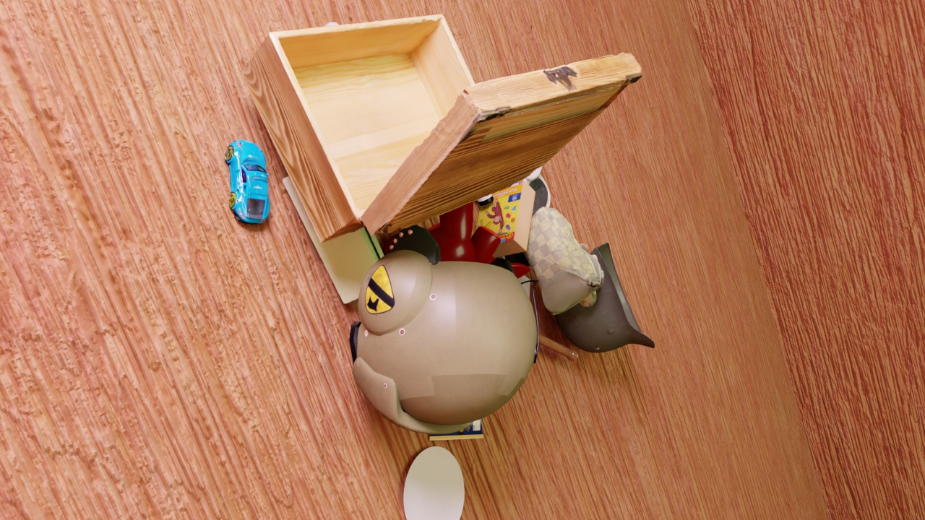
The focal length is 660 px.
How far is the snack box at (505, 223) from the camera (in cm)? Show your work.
Endpoints: (513, 184), (512, 254)
True span: about 12.5 cm
Span in the image = sqrt((513 - 512)^2 + (254 - 184)^2) = 70 px
Distance from the camera = focal length * true span / span in the image = 660 * 12.5 / 70 = 117.9 cm
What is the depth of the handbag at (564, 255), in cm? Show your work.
Endpoints: (548, 207), (584, 306)
True span: about 18.7 cm
Span in the image = sqrt((584 - 548)^2 + (306 - 207)^2) = 105 px
Distance from the camera = focal length * true span / span in the image = 660 * 18.7 / 105 = 117.5 cm
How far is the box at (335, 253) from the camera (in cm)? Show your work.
Endpoints: (287, 176), (350, 303)
True span: about 19.3 cm
Span in the image = sqrt((350 - 287)^2 + (303 - 176)^2) = 142 px
Distance from the camera = focal length * true span / span in the image = 660 * 19.3 / 142 = 89.7 cm
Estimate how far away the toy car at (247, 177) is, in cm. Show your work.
Endpoints: (244, 139), (251, 224)
True span: about 10.3 cm
Span in the image = sqrt((251 - 244)^2 + (224 - 139)^2) = 85 px
Distance from the camera = focal length * true span / span in the image = 660 * 10.3 / 85 = 80.0 cm
